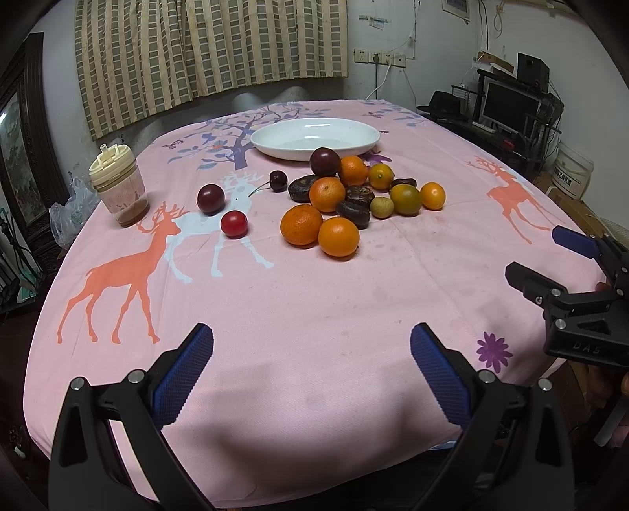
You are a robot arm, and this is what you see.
(1) What's the z-distance of the stemmed cherry at (278, 181) from the camera?
A) 0.138 m
B) 0.210 m
C) 0.319 m
D) 0.486 m
Solution: C) 0.319 m
(2) Between pixel (379, 83) and the pale longan at (381, 207), which is nearer the lens?
A) the pale longan at (381, 207)
B) pixel (379, 83)
Solution: A) the pale longan at (381, 207)
(3) As seen in the photo, which lies farther from the camera: pixel (436, 227) or pixel (229, 95)?
A) pixel (436, 227)
B) pixel (229, 95)
Solution: B) pixel (229, 95)
(4) what depth is pixel (148, 383) at
A) 0.061 m
B) 0.115 m
Solution: A) 0.061 m
(5) Let me know the depth of pixel (379, 74).
A) 1.931 m
B) 3.518 m
C) 0.582 m
D) 1.060 m
Solution: D) 1.060 m
(6) If I'm looking through this camera, how far away is pixel (252, 75)?
A) 3.102 m
B) 1.671 m
C) 0.901 m
D) 0.485 m
Solution: C) 0.901 m
(7) Range to pixel (265, 260)?
A) 0.234 m
B) 0.464 m
C) 0.118 m
Solution: A) 0.234 m
(8) If I drew a straight line from pixel (379, 74) to pixel (252, 75), how long would it be?
A) 2.865 m
B) 1.441 m
C) 0.725 m
D) 0.364 m
Solution: C) 0.725 m
